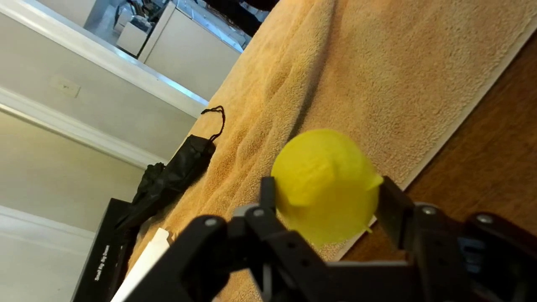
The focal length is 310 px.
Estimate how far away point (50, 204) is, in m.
2.059
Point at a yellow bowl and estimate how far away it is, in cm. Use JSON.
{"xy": [323, 176], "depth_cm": 14.1}
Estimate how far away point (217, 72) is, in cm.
216.2
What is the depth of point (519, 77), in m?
0.206
